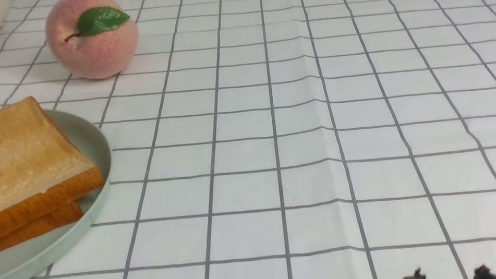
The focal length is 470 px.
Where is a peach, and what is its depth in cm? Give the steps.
Location: (94, 55)
Edge pixels: (47, 39), (137, 39)
Apparent span = 137 - 47 = 90 px
Actual span ≈ 8.0 cm
Depth = focal length · actual span / apparent span = 470 · 8.0 / 90 = 41.8 cm
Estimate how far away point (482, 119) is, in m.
0.36
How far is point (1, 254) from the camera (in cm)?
29.6
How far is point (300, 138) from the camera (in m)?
0.36
